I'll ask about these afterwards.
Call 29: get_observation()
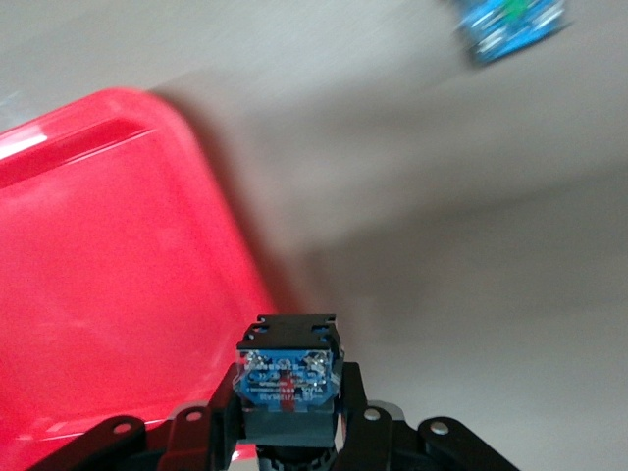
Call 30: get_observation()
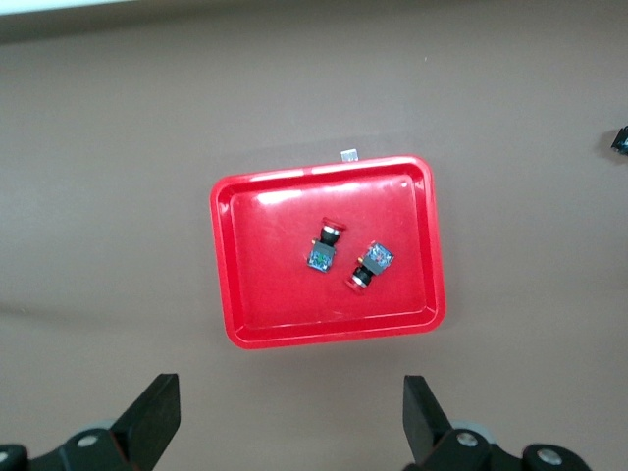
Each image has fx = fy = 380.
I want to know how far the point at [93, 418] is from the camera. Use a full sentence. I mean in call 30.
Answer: The distance from the camera to the point at [93, 418] is 25in.
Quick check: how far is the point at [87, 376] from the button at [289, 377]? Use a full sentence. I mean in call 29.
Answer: The actual distance between the point at [87, 376] and the button at [289, 377] is close to 10in.
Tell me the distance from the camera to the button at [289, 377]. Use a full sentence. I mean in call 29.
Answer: The scene depth at the button at [289, 377] is 5in.
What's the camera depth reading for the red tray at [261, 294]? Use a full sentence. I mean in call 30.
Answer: The scene depth at the red tray at [261, 294] is 24in.
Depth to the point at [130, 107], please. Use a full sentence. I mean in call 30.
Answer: In camera coordinates, the point at [130, 107] has a depth of 23in.
